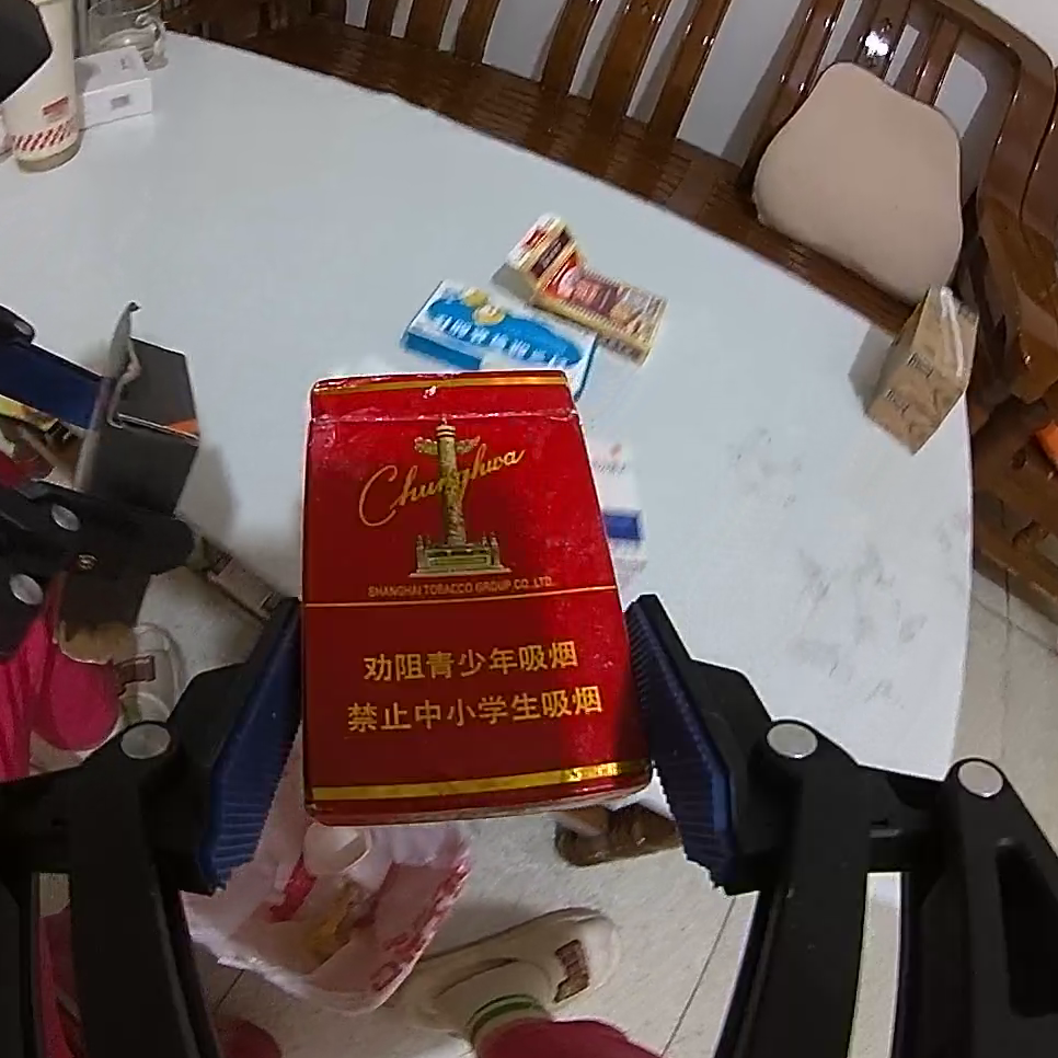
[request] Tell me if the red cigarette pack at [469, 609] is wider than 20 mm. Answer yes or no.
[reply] yes
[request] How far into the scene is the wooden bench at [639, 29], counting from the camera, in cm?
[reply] 115.7
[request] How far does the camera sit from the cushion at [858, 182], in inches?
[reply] 38.7
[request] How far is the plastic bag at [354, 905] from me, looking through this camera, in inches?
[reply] 23.3
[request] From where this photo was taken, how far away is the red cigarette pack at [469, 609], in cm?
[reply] 10.9
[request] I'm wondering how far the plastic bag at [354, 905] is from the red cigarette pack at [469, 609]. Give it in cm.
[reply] 68.0
